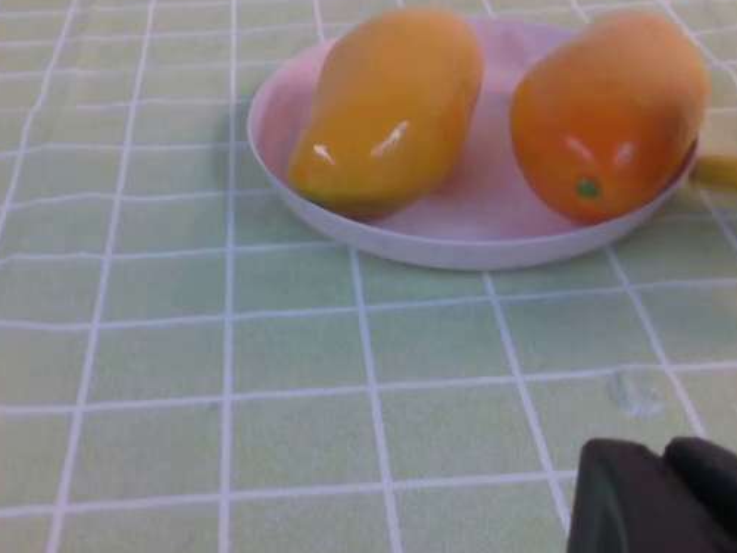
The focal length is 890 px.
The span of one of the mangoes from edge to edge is 0.06 metres.
